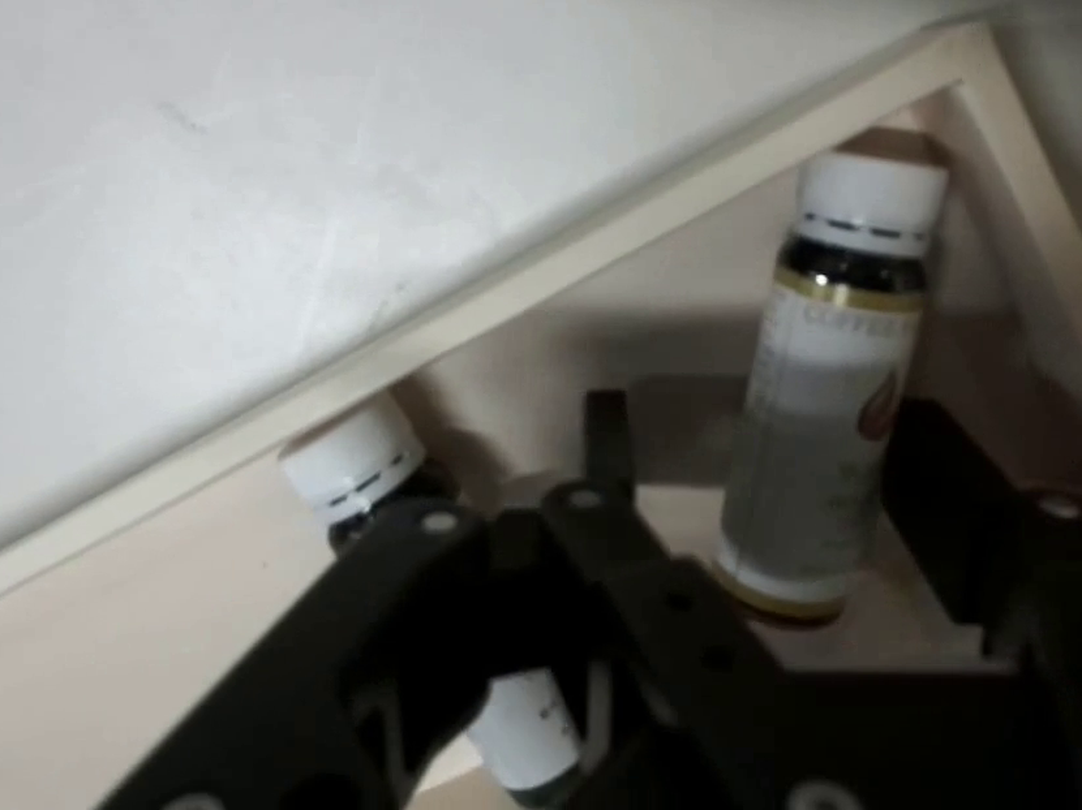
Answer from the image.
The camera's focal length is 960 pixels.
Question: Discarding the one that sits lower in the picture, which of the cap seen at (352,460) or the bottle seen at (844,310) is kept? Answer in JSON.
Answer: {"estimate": "the bottle"}

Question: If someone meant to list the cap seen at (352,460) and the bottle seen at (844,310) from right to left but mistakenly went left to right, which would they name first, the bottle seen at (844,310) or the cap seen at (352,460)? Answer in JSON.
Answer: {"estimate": "the cap"}

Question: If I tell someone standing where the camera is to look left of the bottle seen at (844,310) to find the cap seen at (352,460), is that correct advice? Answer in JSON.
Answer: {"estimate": "yes"}

